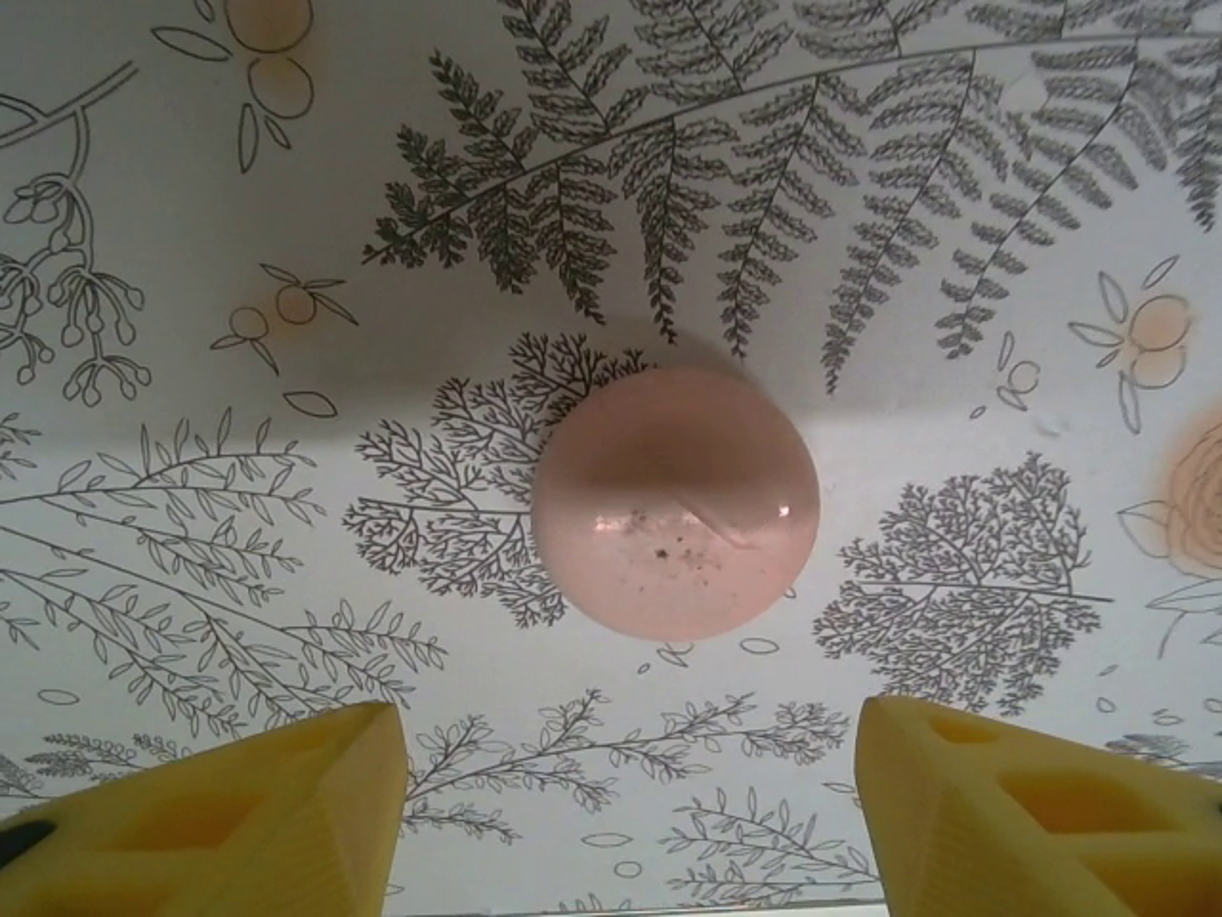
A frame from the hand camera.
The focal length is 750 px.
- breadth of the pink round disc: 48 mm.
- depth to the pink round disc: 119 mm.
